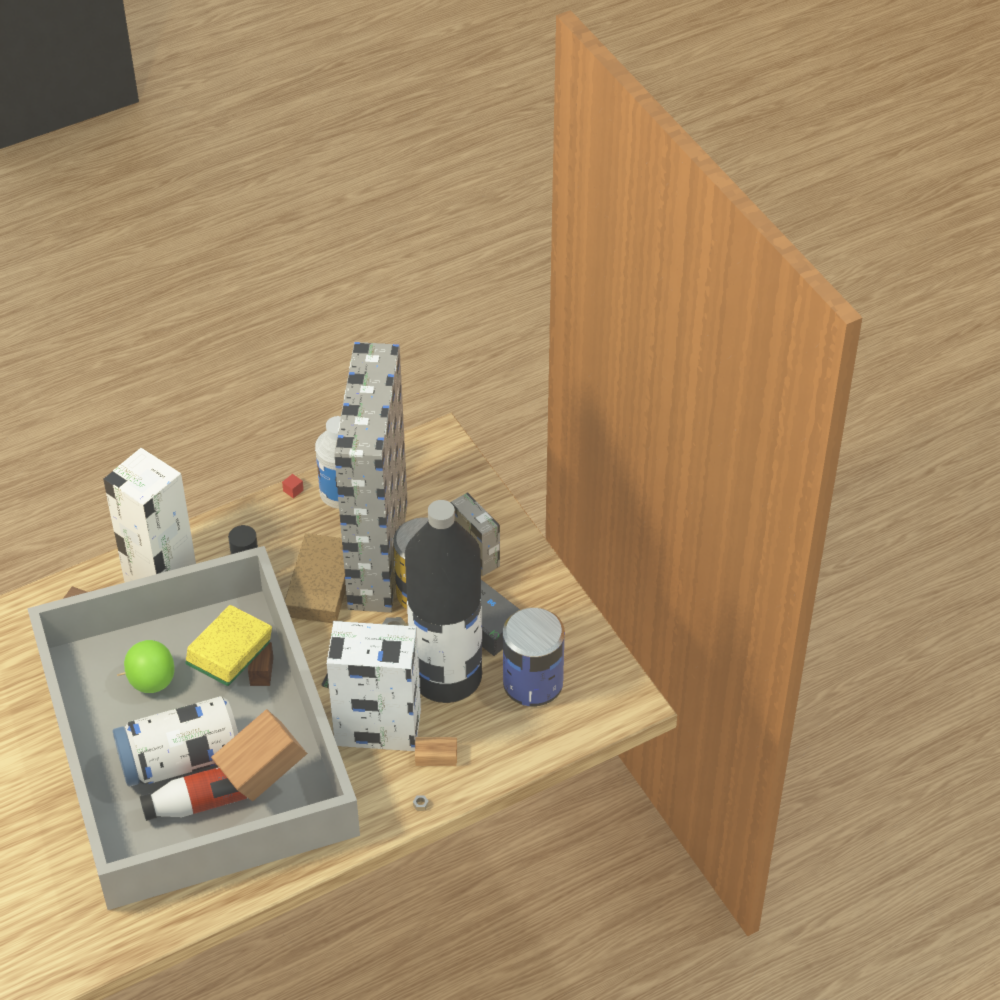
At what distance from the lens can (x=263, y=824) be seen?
2512 mm

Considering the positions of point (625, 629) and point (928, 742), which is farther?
point (928, 742)

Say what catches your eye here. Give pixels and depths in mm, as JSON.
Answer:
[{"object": "bottle", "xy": [191, 795], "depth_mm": 2575}, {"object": "block", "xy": [259, 755], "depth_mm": 2527}]

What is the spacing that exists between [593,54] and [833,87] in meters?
2.040

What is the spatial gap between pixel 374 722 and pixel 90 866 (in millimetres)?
367

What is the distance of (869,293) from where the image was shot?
13.541 feet

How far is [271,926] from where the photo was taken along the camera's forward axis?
325.5cm

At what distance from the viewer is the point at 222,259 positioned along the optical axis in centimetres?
419.2

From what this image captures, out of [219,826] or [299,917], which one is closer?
[219,826]

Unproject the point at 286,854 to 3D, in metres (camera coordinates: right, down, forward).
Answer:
(-0.247, 0.410, 2.566)

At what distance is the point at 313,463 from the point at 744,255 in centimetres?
154.3

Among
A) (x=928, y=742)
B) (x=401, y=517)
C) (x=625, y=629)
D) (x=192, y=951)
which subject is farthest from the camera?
(x=928, y=742)

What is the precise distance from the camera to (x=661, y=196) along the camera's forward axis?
257.1cm

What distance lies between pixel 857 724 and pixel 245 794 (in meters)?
1.273

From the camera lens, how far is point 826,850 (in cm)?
333.8

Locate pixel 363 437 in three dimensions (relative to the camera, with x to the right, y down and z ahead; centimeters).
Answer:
(-16.0, -7.3, 260.0)

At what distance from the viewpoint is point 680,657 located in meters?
3.063

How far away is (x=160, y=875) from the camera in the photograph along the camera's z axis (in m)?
2.510
